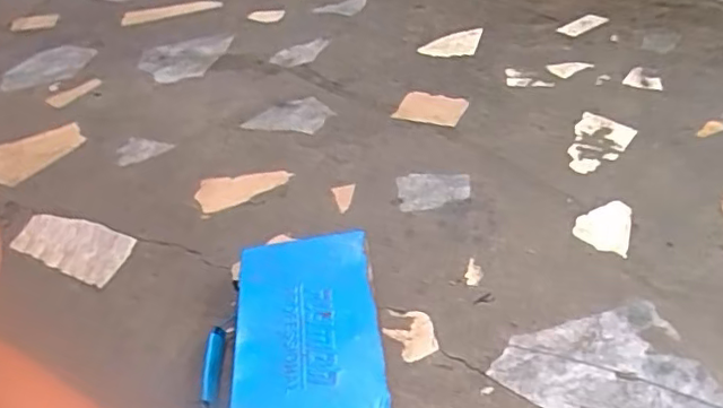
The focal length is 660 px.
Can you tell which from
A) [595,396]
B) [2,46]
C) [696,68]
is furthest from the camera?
[2,46]

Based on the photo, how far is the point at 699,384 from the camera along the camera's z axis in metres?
0.621

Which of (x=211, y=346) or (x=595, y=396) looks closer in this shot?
(x=595, y=396)

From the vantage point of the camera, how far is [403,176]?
98.6cm

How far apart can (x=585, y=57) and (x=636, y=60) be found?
0.313 feet

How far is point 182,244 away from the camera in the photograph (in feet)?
3.028

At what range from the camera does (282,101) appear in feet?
4.145

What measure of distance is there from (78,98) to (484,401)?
41.51 inches

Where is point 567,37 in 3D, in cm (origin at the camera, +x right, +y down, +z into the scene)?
(43.4, -35.0, 136.1)

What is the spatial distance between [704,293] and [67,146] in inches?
40.73

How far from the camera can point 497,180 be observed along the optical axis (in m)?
0.967

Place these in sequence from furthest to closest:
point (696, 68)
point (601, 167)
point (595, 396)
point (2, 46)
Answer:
point (2, 46), point (696, 68), point (601, 167), point (595, 396)

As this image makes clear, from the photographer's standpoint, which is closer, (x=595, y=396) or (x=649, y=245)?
(x=595, y=396)

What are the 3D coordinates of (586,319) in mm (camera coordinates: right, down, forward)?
(251, 129, 711)

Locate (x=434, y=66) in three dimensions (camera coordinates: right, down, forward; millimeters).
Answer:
(147, -274, 1316)

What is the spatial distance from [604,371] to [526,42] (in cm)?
87.2

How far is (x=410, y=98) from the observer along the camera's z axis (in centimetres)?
118.5

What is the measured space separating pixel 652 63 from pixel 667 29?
0.638ft

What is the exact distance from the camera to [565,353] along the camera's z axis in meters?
0.678

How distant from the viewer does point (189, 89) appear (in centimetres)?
133.6

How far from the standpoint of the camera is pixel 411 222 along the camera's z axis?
0.898 meters

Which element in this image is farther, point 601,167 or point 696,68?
point 696,68
